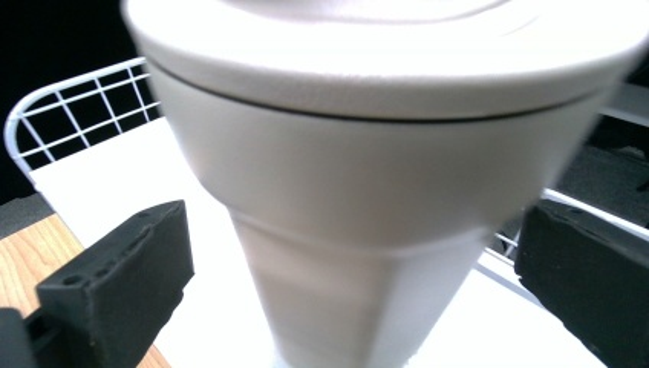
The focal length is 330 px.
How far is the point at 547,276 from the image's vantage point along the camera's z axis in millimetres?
77

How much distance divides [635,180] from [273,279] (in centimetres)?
209.6

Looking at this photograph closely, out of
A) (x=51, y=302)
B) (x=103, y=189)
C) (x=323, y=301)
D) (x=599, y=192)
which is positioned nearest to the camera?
(x=51, y=302)

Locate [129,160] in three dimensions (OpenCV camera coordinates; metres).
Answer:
(-0.145, -0.017, 0.247)

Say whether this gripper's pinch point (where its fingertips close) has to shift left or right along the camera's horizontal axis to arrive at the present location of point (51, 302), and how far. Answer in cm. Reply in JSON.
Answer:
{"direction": "left", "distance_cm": 5.3}

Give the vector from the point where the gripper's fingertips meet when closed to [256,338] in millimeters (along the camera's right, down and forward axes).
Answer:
(-40, 64, 38)

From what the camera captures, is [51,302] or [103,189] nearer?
[51,302]

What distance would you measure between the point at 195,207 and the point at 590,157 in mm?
2073

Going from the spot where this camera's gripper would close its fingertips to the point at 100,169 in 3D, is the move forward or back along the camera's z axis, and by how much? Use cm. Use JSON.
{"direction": "forward", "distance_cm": 12.7}

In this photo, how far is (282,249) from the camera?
0.229ft

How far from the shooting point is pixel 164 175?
23.4cm

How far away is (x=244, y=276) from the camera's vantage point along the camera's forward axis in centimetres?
17.4

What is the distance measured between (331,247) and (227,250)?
138 mm

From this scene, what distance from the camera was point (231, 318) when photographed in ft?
0.52

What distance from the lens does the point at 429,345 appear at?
149 millimetres

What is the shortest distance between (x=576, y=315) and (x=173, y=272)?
90mm

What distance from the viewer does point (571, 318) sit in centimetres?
7.2

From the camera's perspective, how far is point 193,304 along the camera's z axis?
0.533 ft

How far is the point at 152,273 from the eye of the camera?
69mm

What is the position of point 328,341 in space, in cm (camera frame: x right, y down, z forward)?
(0.1, 4.5, 9.6)

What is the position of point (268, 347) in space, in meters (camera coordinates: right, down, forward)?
(-0.025, 0.073, 0.148)

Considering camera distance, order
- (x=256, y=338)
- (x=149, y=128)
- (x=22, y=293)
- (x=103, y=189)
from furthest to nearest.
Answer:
(x=22, y=293) > (x=149, y=128) > (x=103, y=189) > (x=256, y=338)

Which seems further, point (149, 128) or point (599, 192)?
point (599, 192)

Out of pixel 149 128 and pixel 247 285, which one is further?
pixel 149 128

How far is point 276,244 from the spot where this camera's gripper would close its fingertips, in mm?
47

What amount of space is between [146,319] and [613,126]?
2267 mm

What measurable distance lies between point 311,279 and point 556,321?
0.15 metres
